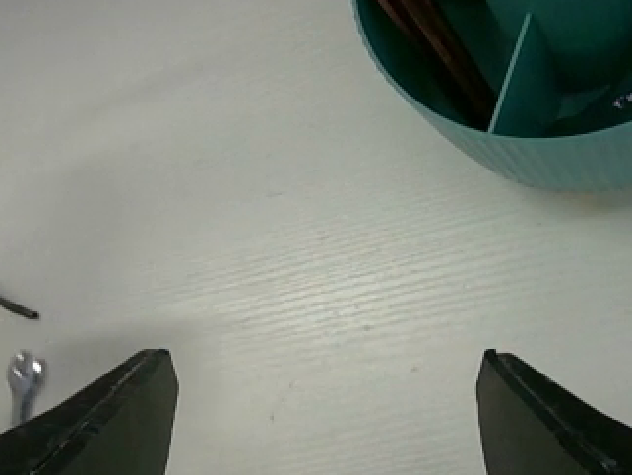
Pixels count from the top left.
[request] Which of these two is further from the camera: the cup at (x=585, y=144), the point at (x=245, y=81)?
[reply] I think the point at (x=245, y=81).
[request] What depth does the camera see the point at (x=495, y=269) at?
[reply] Its depth is about 333 millimeters.
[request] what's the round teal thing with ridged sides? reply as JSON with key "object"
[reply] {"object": "container with dividers"}
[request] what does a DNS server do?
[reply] It translates domain names into IP addresses so computers can find each other.
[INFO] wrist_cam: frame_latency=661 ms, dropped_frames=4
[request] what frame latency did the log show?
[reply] 661 ms
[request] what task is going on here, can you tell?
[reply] unclear, gripper is open and holding nothing
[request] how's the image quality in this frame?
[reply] a bit soft and grainy
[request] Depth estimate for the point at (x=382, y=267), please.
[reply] Close to 356 millimeters.
